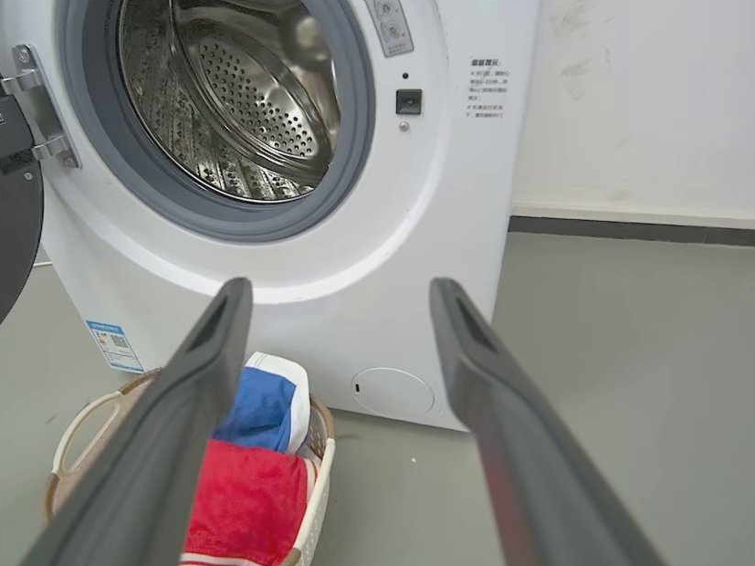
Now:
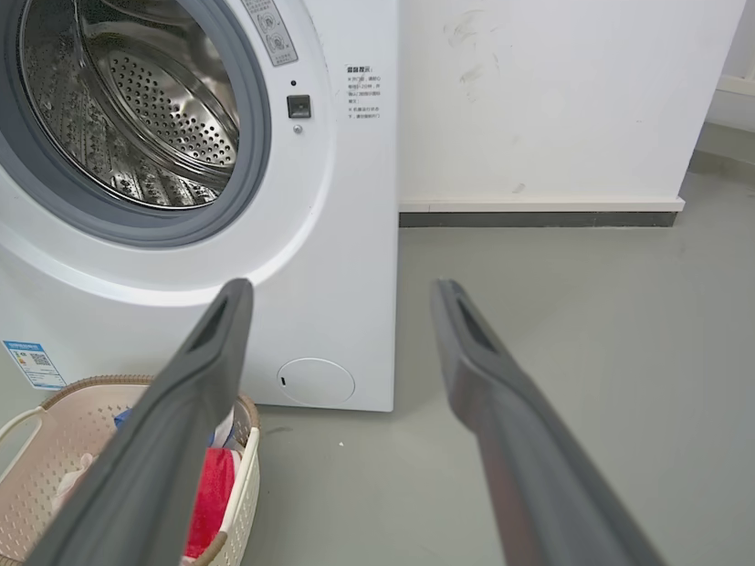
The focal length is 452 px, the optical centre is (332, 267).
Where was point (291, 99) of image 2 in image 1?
[401, 93]
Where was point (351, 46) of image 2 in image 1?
[479, 36]
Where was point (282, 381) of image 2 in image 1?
[356, 388]
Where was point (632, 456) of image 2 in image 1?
[743, 511]
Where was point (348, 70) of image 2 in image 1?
[472, 63]
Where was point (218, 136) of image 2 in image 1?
[301, 127]
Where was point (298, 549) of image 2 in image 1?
out of view
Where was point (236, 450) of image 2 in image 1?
[309, 459]
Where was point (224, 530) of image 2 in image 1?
[298, 546]
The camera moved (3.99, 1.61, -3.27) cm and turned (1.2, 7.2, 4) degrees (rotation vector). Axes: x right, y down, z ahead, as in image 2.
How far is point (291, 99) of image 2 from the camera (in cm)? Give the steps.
In image 1: (401, 93)
Lens distortion: small
Corrected for the turn = (401, 93) rotated by (-1.2, -7.2, -4) degrees = (332, 103)
Disparity in x = 332 - 291 = 41 px
Pixels from centre = 332 - 332 = 0 px
Depth = (focal length * move right - pixels from centre * move ahead) / disparity = (452 * 3.99 - 0 * (-3.27)) / 41 = (1803.48 - 0) / 41 = 1803.48 / 41 = 44.0 cm
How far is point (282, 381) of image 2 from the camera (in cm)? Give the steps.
In image 1: (356, 388)
Lens distortion: small
Corrected for the turn = (356, 388) rotated by (-1.2, -7.2, -4) degrees = (308, 398)
Disparity in x = 308 - 282 = 26 px
Pixels from centre = 308 - 332 = -24 px
Depth = (focal length * move right - pixels from centre * move ahead) / disparity = (452 * 3.99 - (-24) * (-3.27)) / 26 = (1803.48 - 78.48) / 26 = 1725 / 26 = 66.3 cm
